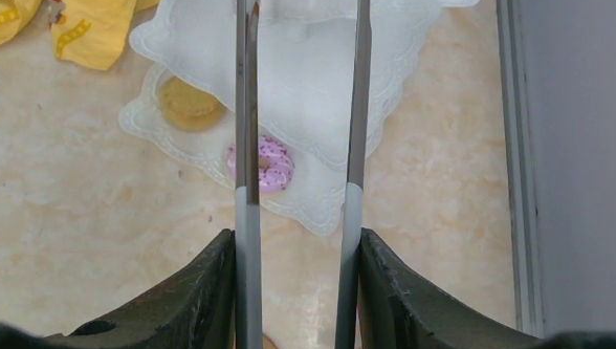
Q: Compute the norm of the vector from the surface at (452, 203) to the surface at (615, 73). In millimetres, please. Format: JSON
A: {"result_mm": 213}
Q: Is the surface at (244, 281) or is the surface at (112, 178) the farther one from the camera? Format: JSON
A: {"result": "surface at (112, 178)"}
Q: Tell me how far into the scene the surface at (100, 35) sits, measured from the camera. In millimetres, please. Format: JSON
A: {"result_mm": 475}
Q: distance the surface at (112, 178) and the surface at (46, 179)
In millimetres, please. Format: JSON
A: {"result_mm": 62}
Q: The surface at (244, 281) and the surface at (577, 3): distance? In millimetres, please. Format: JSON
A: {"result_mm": 565}
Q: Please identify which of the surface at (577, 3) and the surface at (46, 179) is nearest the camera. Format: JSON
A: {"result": "surface at (46, 179)"}
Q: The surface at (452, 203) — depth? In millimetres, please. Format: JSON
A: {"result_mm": 517}
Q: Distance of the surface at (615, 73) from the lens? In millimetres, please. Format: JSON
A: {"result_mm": 457}
